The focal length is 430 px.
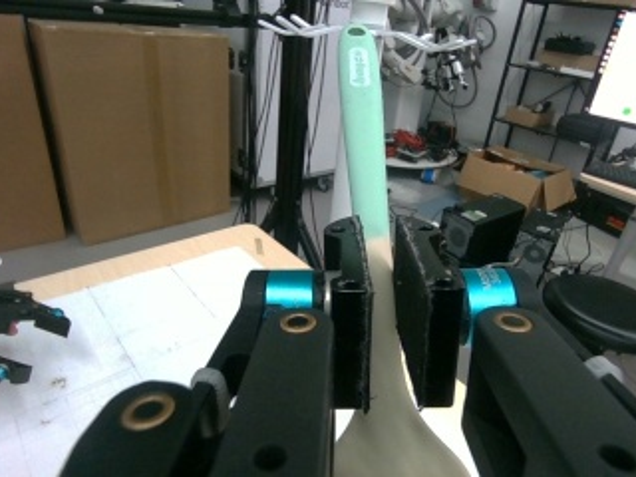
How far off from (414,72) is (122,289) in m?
2.586

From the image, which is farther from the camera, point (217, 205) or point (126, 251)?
point (217, 205)

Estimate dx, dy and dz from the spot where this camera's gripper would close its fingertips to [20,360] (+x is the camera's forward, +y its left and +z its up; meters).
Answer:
(0.431, 0.379, -0.145)

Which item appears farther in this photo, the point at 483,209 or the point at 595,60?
the point at 595,60

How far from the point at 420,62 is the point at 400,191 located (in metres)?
0.861

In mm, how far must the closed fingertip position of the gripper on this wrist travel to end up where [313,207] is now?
2386

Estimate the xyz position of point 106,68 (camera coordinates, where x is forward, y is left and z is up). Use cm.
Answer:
(170.9, 82.6, 66.4)

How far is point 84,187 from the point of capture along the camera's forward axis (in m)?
1.836

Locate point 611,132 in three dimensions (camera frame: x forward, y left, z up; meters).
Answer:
(2.461, -1.724, 0.625)

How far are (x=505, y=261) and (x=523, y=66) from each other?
1580 mm

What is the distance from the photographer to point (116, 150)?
1.852 metres

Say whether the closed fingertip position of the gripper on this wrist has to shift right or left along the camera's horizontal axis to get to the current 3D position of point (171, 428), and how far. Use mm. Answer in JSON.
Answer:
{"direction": "left", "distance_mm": 30}

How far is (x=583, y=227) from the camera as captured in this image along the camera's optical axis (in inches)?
97.57

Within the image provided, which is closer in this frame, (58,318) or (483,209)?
(58,318)

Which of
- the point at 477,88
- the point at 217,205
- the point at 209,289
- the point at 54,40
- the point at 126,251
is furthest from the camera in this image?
the point at 477,88

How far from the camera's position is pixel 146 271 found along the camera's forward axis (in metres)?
0.728

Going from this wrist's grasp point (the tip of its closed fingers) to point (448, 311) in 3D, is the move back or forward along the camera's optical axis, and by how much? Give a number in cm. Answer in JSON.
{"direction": "back", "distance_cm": 3.7}

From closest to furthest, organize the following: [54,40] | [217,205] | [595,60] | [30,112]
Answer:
[54,40]
[30,112]
[217,205]
[595,60]

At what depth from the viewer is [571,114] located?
8.687ft

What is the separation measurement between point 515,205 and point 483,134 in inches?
62.02

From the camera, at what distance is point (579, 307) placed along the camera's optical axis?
1063 millimetres

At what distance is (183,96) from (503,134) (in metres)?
2.272

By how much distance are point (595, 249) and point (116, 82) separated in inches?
96.42

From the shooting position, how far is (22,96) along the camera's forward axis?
1.668 m

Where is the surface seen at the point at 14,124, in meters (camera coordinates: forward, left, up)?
(1.689, 1.163, 0.439)

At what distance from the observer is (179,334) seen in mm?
603

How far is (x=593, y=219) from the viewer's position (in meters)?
2.551
